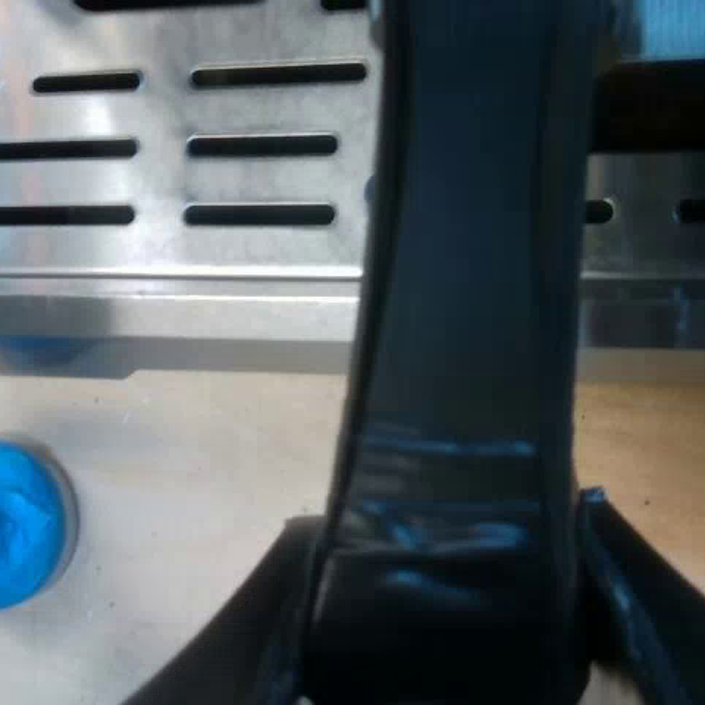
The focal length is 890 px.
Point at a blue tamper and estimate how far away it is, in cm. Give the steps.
Location: (3, 523)
Opposite edges: (14, 439), (14, 607)
Size in the image = 607 - 439 = 168 px
Actual size ≈ 4.9 cm
Distance from the camera = focal length * actual size / size in the image = 890 * 4.9 / 168 = 26.0 cm
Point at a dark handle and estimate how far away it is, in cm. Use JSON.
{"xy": [464, 294], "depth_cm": 9.9}
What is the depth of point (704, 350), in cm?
19.5
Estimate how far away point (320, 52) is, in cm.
20.6
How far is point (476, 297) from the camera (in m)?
0.099
